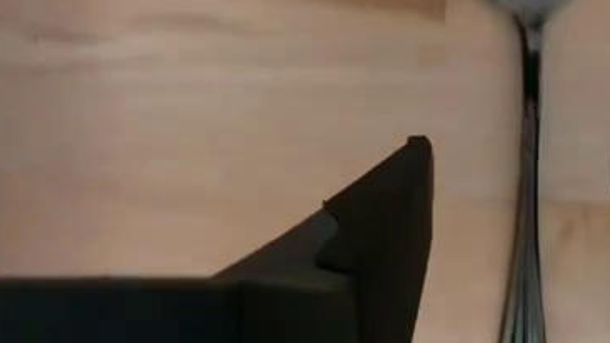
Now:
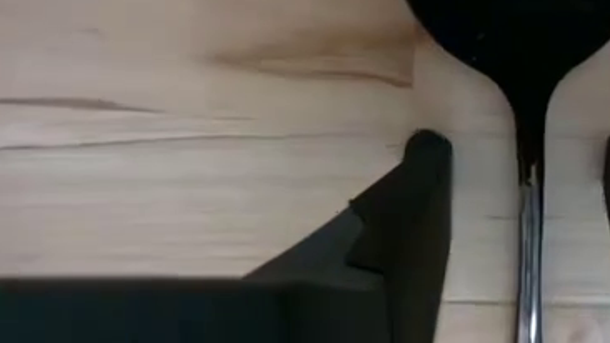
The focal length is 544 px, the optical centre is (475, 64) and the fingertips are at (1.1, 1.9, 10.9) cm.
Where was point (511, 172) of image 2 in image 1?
[516, 92]
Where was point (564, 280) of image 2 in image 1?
[554, 180]
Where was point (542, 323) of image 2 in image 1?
[538, 238]
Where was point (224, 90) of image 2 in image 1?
[301, 17]
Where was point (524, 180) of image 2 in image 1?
[525, 106]
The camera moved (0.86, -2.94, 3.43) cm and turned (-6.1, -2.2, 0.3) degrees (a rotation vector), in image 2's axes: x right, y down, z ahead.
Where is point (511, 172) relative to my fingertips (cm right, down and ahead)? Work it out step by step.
In image 1: (516, 92)
Lens distortion: small
With the camera's turn undone = (516, 92) rotated by (6.1, 2.2, -0.3) degrees = (537, 34)
Parallax in y = 34 − 172 = -138 px
Pixels from centre = 34 − 64 = -30 px
Depth = (focal length × move down − pixels from centre × move ahead) / parallax = (544 × (-2.94) − (-30) × 3.43) / (-138) = (-1599.36 − (-102.9)) / (-138) = -1496.46 / (-138) = 10.8 cm
Right of the camera = (x − centre x) × depth / focal length = (511 − 475) × 10.8 / 544 = 0.7 cm
Down from the camera = (y − centre y) × depth / focal length = (172 − 64) × 10.8 / 544 = 2.1 cm
Offset = (right, down, depth) − fingertips = (0.7, 2.1, 10.8) − (1.1, 1.9, 10.9) = (-0.4, 0.2, -0.1) cm
Between the fingers? yes
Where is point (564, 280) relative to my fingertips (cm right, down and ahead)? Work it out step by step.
In image 1: (554, 180)
Lens distortion: small
With the camera's turn undone = (554, 180) rotated by (6.1, 2.2, -0.3) degrees = (574, 121)
Parallax in y = 121 − 280 = -159 px
Pixels from centre = 121 − 64 = 57 px
Depth = (focal length × move down − pixels from centre × move ahead) / parallax = (544 × (-2.94) − 57 × 3.43) / (-159) = (-1599.36 − 195.51) / (-159) = -1794.87 / (-159) = 11.3 cm
Right of the camera = (x − centre x) × depth / focal length = (564 − 475) × 11.3 / 544 = 1.8 cm
Down from the camera = (y − centre y) × depth / focal length = (280 − 64) × 11.3 / 544 = 4.5 cm
Offset = (right, down, depth) − fingertips = (1.8, 4.5, 11.3) − (1.1, 1.9, 10.9) = (0.7, 2.6, 0.4) cm
Between the fingers? no
